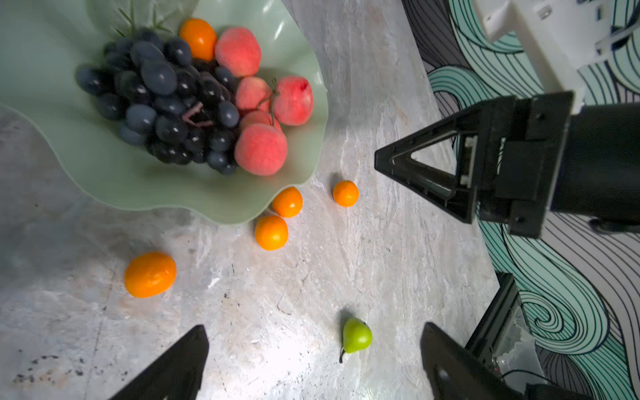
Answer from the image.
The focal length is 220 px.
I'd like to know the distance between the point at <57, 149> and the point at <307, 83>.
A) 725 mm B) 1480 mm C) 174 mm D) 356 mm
C
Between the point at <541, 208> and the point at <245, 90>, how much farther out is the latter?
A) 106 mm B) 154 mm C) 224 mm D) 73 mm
A
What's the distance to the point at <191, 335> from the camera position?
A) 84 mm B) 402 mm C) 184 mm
A
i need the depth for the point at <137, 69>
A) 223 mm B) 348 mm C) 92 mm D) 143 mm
D
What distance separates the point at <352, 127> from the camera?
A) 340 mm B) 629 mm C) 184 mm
A
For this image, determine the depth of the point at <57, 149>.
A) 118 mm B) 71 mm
A
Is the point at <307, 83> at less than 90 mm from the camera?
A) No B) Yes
A
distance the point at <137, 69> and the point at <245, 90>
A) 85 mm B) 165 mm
A
